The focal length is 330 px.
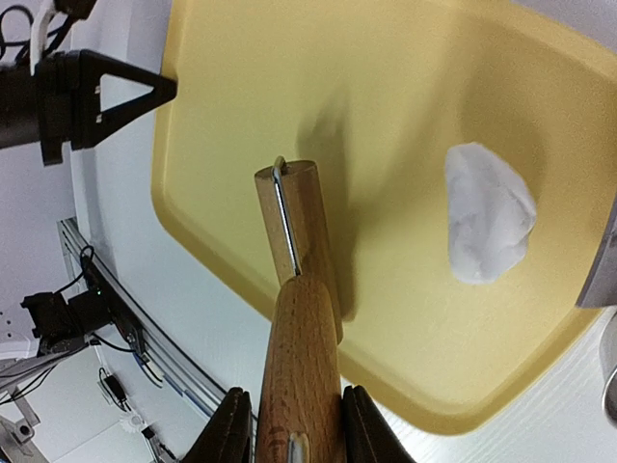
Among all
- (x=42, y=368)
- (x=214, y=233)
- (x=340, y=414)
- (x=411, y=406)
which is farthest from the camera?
(x=42, y=368)

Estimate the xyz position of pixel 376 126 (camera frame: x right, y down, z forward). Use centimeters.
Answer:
(3.7, -5.1, 15.4)

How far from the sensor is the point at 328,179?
0.180 meters

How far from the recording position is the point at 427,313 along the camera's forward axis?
167mm

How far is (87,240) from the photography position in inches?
20.36

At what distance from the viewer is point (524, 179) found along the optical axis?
119mm

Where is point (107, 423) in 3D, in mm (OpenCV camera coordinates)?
(-998, 986, 1313)

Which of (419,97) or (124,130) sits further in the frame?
(124,130)

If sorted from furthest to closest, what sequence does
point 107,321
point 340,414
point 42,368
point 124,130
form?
point 42,368 → point 107,321 → point 124,130 → point 340,414

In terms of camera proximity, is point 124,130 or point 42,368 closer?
point 124,130

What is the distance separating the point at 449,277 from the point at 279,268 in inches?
3.33

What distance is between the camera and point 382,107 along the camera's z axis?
14.9cm

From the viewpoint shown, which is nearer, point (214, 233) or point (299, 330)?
point (299, 330)

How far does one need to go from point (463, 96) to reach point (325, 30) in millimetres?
79

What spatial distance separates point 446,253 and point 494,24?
0.109m

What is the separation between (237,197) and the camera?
0.749 ft

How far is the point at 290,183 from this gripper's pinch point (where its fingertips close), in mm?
87

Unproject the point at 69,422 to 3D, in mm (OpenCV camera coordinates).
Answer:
(-1105, 906, 1138)

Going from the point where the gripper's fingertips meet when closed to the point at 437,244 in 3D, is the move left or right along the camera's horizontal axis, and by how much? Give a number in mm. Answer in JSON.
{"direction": "right", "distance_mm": 64}

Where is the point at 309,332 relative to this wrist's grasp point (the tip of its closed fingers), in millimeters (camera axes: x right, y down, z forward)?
(0, -19, 10)

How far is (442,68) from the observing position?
0.413 ft

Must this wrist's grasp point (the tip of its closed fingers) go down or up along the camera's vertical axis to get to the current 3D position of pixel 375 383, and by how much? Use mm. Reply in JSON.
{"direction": "down", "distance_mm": 50}

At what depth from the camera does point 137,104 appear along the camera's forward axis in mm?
217

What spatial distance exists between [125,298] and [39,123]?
0.354 metres

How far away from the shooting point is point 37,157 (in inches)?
16.76

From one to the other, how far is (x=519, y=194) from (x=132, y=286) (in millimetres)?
461

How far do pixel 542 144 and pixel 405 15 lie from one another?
83mm
